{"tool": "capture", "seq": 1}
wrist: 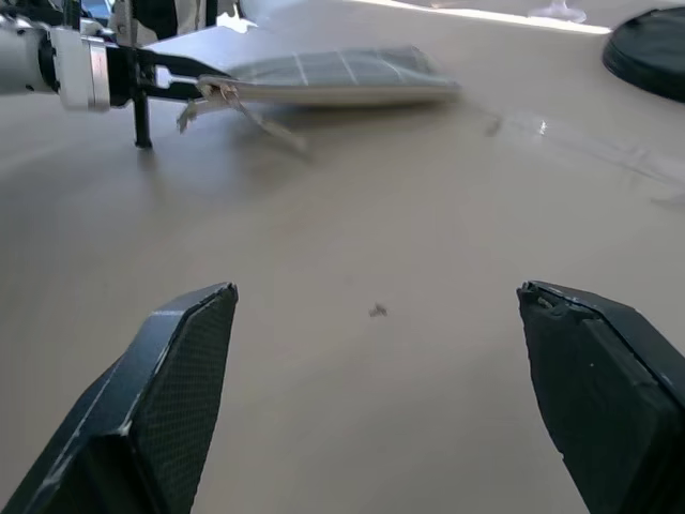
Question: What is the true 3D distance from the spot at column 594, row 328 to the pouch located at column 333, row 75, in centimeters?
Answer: 35.6 cm

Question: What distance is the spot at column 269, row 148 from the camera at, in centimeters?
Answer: 35.2 cm

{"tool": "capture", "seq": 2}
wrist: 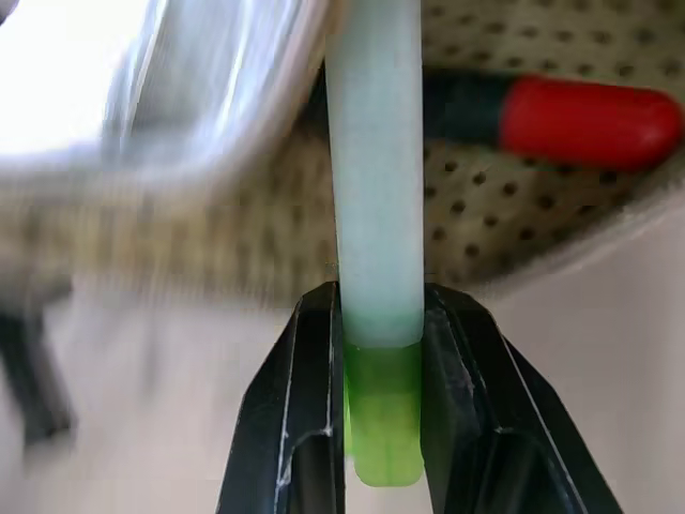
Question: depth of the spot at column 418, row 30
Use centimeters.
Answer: 6.6 cm

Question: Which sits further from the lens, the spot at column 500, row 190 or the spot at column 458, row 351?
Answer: The spot at column 500, row 190

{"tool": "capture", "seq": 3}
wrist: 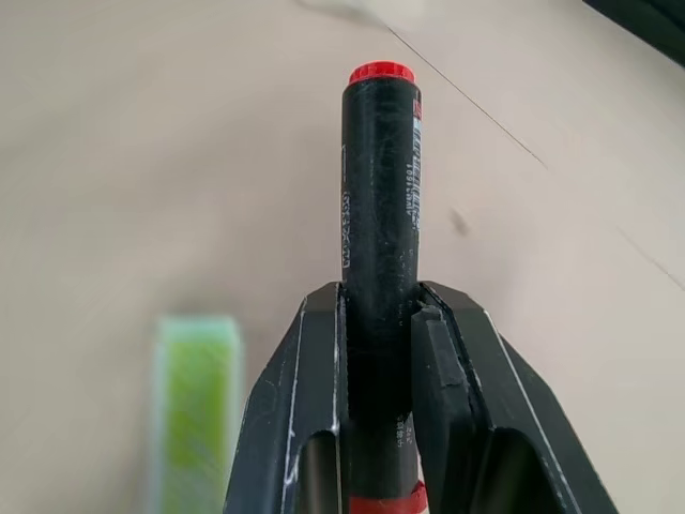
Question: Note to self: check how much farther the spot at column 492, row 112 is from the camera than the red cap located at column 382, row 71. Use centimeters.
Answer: 13.3 cm

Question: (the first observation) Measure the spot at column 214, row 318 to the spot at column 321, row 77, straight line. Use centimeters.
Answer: 33.1 cm

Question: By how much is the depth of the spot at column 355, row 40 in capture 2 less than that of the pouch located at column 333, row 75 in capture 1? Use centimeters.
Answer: 31.3 cm

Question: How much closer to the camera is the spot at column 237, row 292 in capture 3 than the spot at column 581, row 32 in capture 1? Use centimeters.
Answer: 34.5 cm

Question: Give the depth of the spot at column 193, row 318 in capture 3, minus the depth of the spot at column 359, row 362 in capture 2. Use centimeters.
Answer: 5.5 cm

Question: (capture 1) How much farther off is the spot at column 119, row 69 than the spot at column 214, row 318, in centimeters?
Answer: 22.5 cm

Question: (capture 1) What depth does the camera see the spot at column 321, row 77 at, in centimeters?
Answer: 37.1 cm

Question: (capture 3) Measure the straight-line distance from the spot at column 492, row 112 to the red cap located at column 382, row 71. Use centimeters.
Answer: 15.6 cm

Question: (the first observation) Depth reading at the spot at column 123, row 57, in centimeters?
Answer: 31.2 cm

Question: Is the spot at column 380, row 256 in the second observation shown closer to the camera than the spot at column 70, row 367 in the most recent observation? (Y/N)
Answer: Y

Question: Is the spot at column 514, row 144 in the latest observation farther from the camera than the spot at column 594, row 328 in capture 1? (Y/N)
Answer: Y

